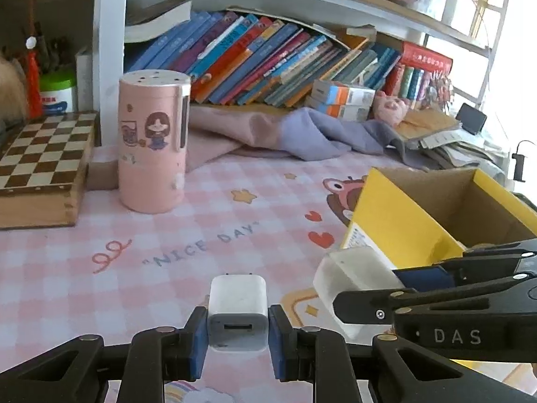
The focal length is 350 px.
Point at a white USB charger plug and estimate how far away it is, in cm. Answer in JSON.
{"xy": [239, 312], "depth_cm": 13.7}
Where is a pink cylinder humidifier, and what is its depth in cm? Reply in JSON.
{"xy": [153, 143], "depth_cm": 37.5}
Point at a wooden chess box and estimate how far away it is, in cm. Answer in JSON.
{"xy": [36, 178], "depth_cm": 37.1}
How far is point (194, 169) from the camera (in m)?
0.533
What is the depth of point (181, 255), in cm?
38.1
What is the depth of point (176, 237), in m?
0.403
